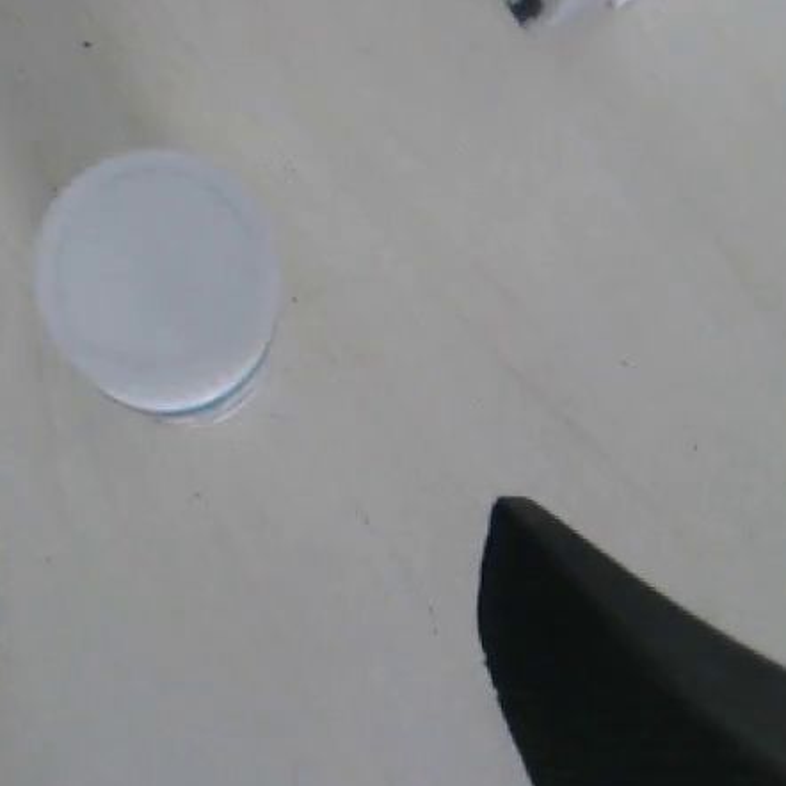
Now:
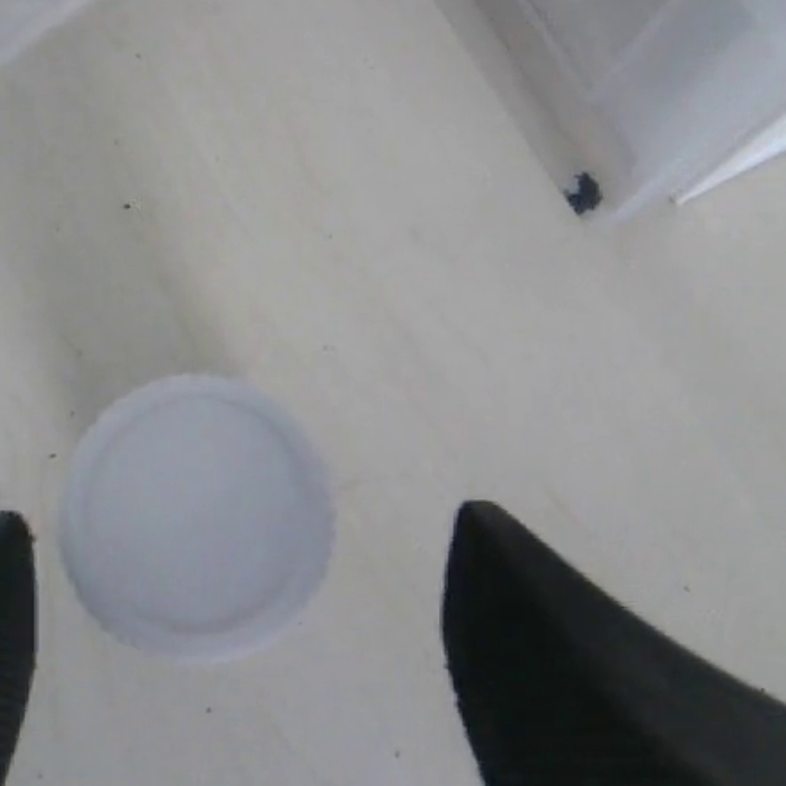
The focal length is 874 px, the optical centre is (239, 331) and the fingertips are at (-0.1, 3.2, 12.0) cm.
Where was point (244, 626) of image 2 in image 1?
[206, 363]
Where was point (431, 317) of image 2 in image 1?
[382, 133]
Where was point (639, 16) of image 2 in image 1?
out of view
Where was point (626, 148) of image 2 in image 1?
out of view
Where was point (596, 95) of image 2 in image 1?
out of view
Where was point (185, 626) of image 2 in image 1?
[155, 366]
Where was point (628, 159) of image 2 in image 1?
out of view
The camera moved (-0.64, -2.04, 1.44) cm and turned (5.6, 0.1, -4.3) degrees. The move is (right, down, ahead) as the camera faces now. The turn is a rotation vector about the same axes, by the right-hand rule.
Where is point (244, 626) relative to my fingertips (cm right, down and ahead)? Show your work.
In image 1: (206, 363)
Lens distortion: small
With the camera's turn undone = (206, 363) rotated by (-5.6, -0.1, 4.3) degrees = (199, 446)
Shift in y = 446 − 626 = -180 px
Pixels from centre = 446 − 331 = 115 px
Depth = (focal length × move down − pixels from centre × move ahead) ÷ shift = (874 × (-2.04) − 115 × 1.44) ÷ (-180) = (-1782.96 − 165.6) ÷ (-180) = -1948.56 ÷ (-180) = 10.8 cm
Right of the camera = (x − centre x) × depth ÷ focal length = (244 − 239) × 10.8 ÷ 874 = 0.1 cm
Down from the camera = (y − centre y) × depth ÷ focal length = (626 − 331) × 10.8 ÷ 874 = 3.6 cm
Offset = (right, down, depth) − fingertips = (0.1, 3.6, 10.8) − (-0.1, 3.2, 12.0) = (0.2, 0.4, -1.2) cm
Would closing now pinch that exact spot? yes
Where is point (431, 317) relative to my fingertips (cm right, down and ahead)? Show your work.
In image 1: (382, 133)
Lens distortion: small
With the camera's turn undone = (382, 133) rotated by (-5.6, -0.1, 4.3) degrees = (389, 232)
Shift in y = 232 − 317 = -85 px
Pixels from centre = 232 − 331 = -99 px
Depth = (focal length × move down − pixels from centre × move ahead) ÷ shift = (874 × (-2.04) − (-99) × 1.44) ÷ (-85) = (-1782.96 − (-142.56)) ÷ (-85) = -1640.4 ÷ (-85) = 19.3 cm
Right of the camera = (x − centre x) × depth ÷ focal length = (431 − 239) × 19.3 ÷ 874 = 4.2 cm
Down from the camera = (y − centre y) × depth ÷ focal length = (317 − 331) × 19.3 ÷ 874 = -0.3 cm
Offset = (right, down, depth) − fingertips = (4.2, -0.3, 19.3) − (-0.1, 3.2, 12.0) = (4.3, -3.5, 7.3) cm
Would closing now pinch that exact spot? no
